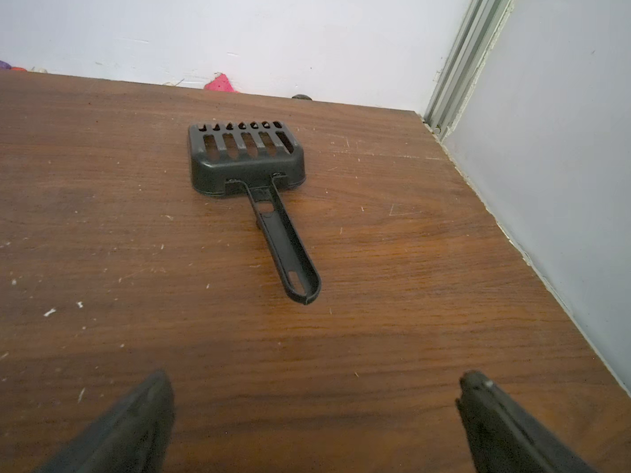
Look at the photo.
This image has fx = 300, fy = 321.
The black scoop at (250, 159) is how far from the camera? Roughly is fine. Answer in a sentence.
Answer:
Relative to the camera, the black scoop at (250, 159) sits at a depth of 24 centimetres.
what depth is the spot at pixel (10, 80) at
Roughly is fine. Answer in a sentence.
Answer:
From the lens, the spot at pixel (10, 80) is about 32 centimetres away.
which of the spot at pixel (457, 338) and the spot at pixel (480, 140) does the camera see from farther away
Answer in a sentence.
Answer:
As for the spot at pixel (457, 338) and the spot at pixel (480, 140), the farther away is the spot at pixel (480, 140).
